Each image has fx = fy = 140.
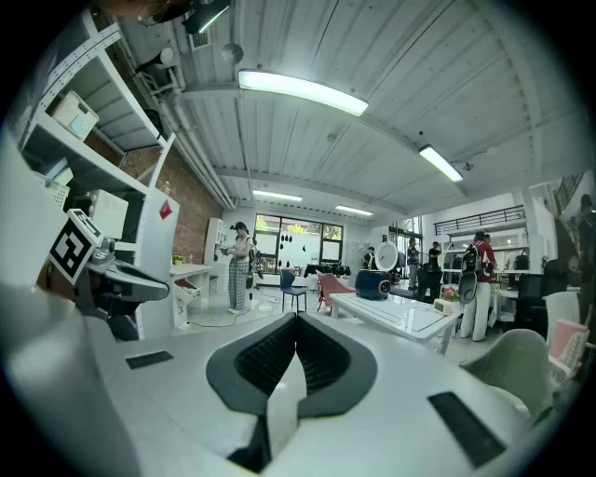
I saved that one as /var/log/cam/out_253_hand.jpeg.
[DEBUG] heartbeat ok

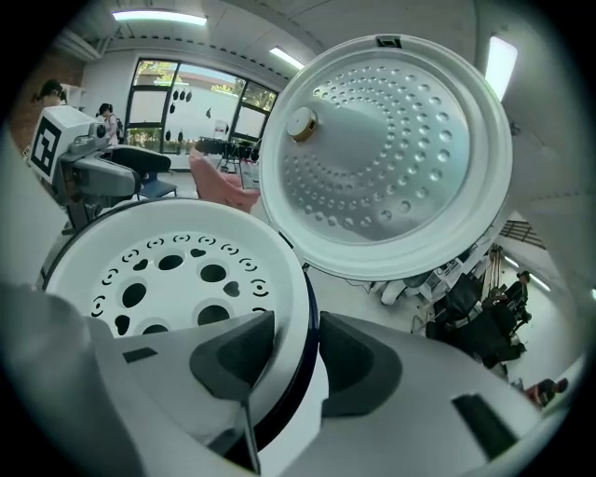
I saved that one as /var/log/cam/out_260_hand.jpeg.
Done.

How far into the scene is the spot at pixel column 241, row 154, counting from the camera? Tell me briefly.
Maybe 2.37 metres.
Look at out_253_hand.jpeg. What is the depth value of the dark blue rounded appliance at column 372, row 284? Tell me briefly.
Somewhere near 0.95 metres.
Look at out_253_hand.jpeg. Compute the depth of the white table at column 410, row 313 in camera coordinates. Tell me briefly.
Somewhere near 0.65 metres.
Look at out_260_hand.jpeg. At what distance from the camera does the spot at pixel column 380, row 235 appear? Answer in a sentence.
I'd estimate 0.11 metres.
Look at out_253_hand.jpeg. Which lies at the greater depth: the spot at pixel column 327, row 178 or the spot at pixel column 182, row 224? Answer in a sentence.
The spot at pixel column 327, row 178 lies farther out.
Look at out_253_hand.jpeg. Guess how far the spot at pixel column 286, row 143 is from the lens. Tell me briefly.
About 1.99 metres from the camera.
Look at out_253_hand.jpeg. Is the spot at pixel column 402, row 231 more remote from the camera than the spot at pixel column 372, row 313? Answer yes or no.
Yes.
